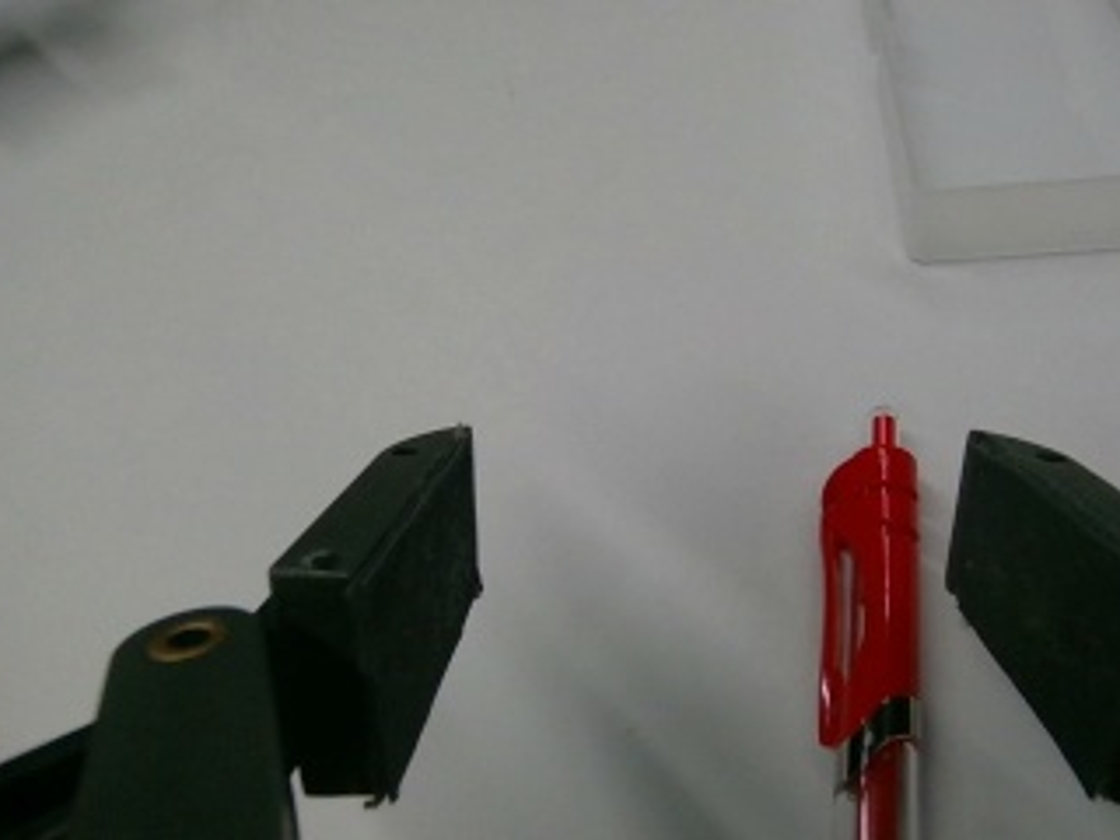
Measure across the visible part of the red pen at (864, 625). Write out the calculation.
Real size: about 1.5 cm
Edges: (825, 625), (920, 627)
Apparent size = sqrt((920 - 825)^2 + (627 - 625)^2) = 95 px
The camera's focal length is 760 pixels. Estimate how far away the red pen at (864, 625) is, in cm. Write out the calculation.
Distance = focal length * real size / apparent size = 760 * 1.5 / 95 = 12.0 cm
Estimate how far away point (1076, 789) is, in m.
0.10
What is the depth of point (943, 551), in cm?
12.9
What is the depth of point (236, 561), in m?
0.16
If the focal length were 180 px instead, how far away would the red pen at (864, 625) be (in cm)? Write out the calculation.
Distance = focal length * real size / apparent size = 180 * 1.5 / 95 = 2.8 cm
